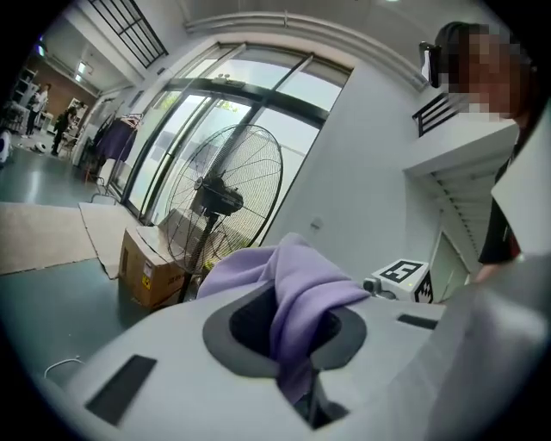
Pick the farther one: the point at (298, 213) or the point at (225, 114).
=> the point at (225, 114)
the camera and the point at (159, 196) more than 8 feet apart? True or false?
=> false
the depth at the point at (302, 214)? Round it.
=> 4 feet
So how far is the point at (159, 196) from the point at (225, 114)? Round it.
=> 5 feet
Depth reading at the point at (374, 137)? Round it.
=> 4 feet
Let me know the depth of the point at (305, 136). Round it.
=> 5 feet
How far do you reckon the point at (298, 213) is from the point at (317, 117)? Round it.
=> 5 feet
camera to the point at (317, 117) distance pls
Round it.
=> 5 feet
